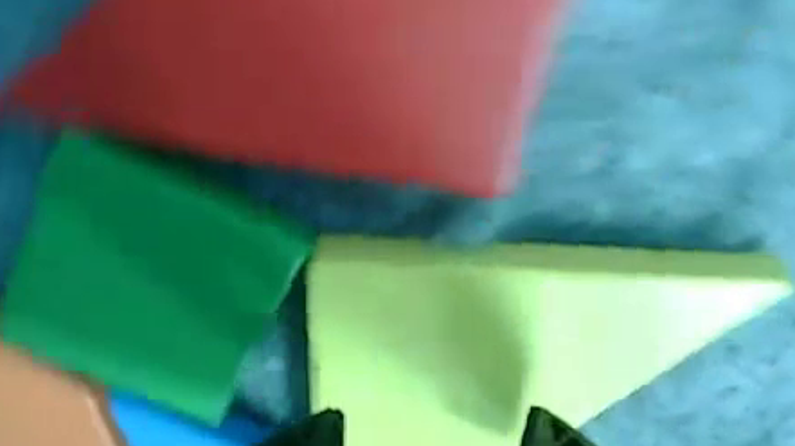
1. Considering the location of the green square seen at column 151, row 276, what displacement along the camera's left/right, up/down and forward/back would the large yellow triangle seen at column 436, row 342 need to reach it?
Left by 4.1 cm / up by 1.0 cm / back by 0.6 cm
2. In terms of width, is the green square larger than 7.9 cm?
No
